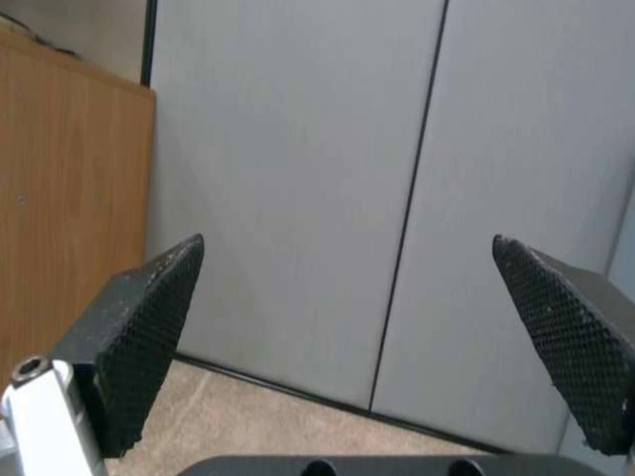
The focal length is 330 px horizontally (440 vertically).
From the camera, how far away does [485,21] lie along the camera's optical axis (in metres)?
0.551

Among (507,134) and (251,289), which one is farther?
(251,289)

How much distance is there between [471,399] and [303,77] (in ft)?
1.940

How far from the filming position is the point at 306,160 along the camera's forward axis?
0.642m

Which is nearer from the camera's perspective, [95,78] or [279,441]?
[95,78]

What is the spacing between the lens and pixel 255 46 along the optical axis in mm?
618

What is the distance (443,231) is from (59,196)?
63.5 cm

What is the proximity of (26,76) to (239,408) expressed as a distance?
0.528 metres

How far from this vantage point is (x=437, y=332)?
663 mm

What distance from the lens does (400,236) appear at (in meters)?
0.641

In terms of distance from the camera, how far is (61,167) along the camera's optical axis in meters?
0.477

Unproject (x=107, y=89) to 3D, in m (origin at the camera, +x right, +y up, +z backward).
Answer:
(-0.342, 0.182, -0.537)

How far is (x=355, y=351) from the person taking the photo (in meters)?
0.699

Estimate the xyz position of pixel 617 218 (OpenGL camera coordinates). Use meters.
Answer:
(0.530, 0.026, -0.572)

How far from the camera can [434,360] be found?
67.6 cm

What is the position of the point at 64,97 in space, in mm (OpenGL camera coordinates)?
(-355, 148, -462)

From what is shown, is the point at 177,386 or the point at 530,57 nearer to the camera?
the point at 530,57

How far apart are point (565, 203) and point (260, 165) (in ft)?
1.859

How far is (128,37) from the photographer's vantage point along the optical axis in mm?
645

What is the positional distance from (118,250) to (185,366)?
0.245 meters

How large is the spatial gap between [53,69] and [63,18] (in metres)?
0.313
